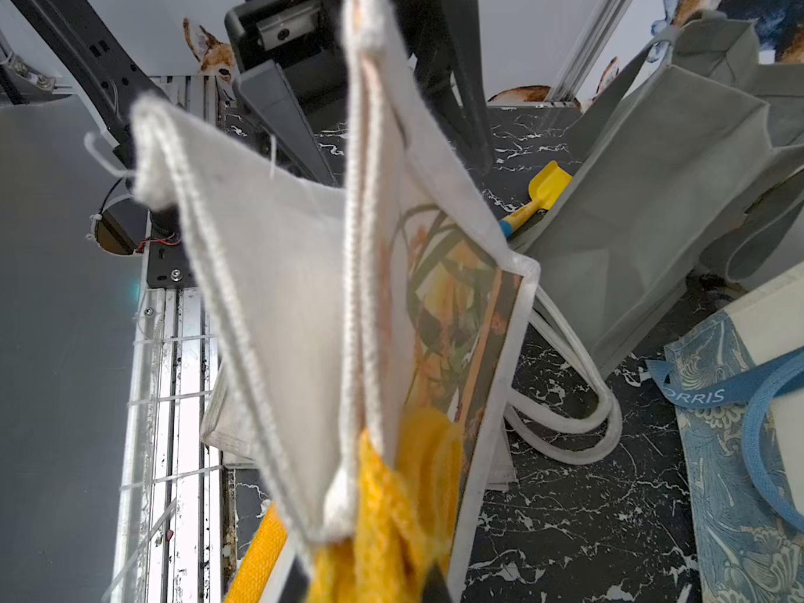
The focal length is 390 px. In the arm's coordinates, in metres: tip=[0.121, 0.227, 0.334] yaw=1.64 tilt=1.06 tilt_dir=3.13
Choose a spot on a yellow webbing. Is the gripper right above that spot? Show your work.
Yellow webbing: at (384, 513)
Where the gripper would land: (320, 558)
Error right in the picture ≈ -0.003 m
Error up in the picture ≈ -0.004 m
Picture right, in the arm's axes = (cos(yaw), sin(yaw)) = (cos(1.64), sin(1.64)) = (-0.069, 0.998)
Picture up, in the arm's axes = (-sin(yaw), cos(yaw)) = (-0.998, -0.069)
Move = error right * picture right + error up * picture up = -0.003 * (-0.069, 0.998) + (-0.004) * (-0.998, -0.069) = (0.004, -0.003) m
New position = tip + move = (0.121, 0.227) + (0.004, -0.003) = (0.125, 0.224) m
Length of the move = sqrt(0.004^2 + (-0.003)^2) = 0.005 m
Lined up (within 0.02 m)? 0.005 < 0.02, so yes
